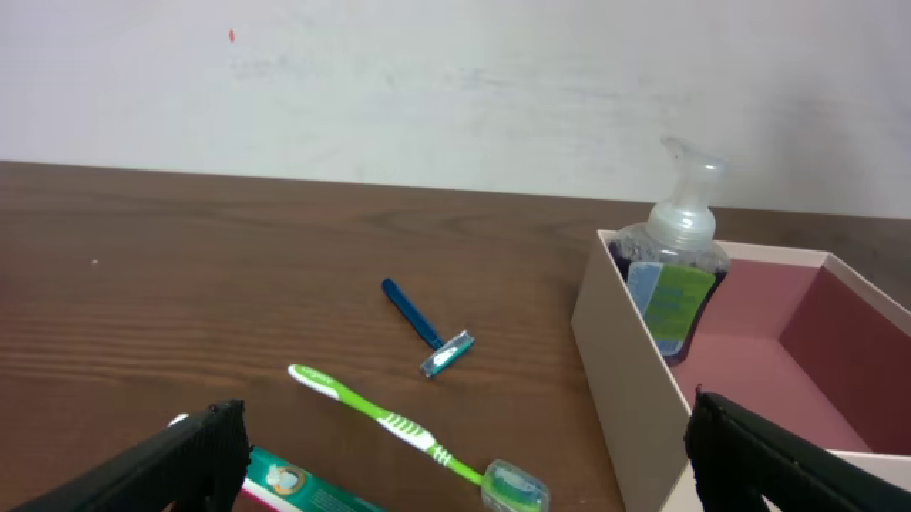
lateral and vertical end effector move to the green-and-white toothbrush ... 3 cm right and 14 cm down
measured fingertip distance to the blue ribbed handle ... 30 cm
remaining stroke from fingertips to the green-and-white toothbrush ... 9 cm
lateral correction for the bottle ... Right
